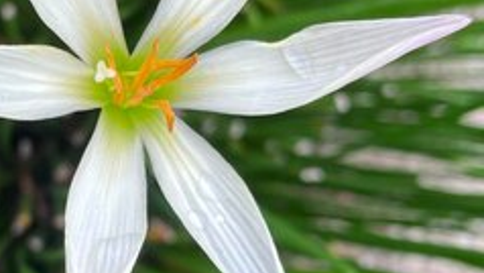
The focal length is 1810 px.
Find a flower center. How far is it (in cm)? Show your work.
Pixel: (143, 80)
Edges: (94, 78), (192, 68)
Size in pixels = sqrt((192 - 94)^2 + (78 - 68)^2) = 99 px
True size ≈ 1.2 cm
Distance = focal length * true size / size in pixels = 1810 * 1.2 / 99 = 21.9 cm
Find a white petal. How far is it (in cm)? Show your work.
Pixel: (304, 64)
Edges: (173, 98), (468, 21)
Size in pixels = sqrt((468 - 173)^2 + (98 - 21)^2) = 305 px
True size ≈ 3.5 cm
Distance = focal length * true size / size in pixels = 1810 * 3.5 / 305 = 20.8 cm
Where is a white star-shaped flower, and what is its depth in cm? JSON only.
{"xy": [151, 82], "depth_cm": 22.1}
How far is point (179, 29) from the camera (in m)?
0.22
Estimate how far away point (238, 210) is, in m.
0.21
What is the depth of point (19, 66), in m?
0.21
